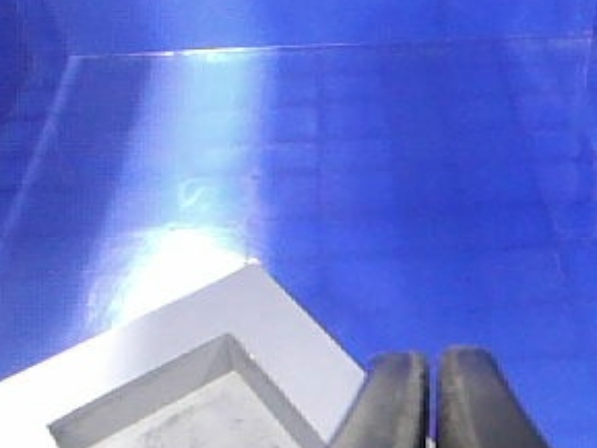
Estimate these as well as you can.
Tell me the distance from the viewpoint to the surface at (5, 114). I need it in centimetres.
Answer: 51.8 centimetres
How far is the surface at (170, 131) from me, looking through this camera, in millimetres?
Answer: 501 millimetres
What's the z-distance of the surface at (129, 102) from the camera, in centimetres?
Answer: 52.7 centimetres
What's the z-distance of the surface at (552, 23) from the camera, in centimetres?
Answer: 53.9 centimetres
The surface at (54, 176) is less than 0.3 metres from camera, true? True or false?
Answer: False
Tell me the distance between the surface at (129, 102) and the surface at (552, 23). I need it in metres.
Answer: 0.227 metres
